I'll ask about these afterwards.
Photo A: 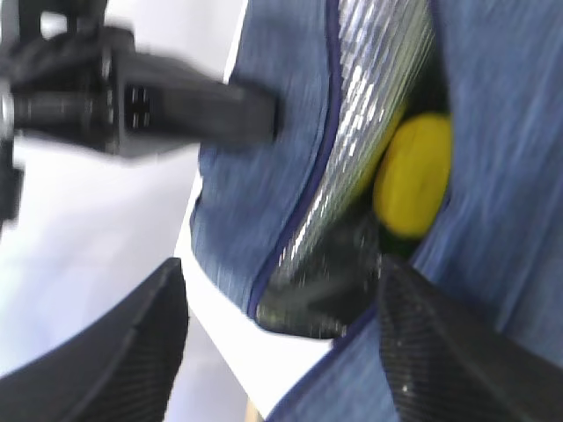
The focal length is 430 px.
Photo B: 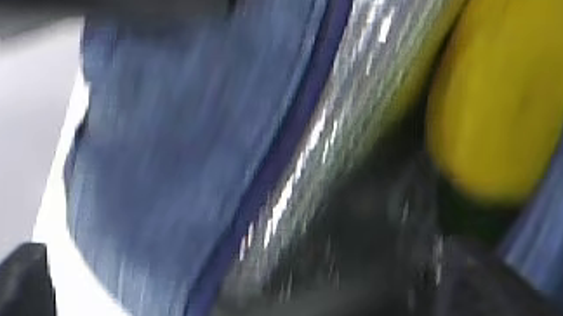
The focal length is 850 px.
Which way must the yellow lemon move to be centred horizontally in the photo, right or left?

Left

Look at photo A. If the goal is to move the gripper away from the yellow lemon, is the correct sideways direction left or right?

Left

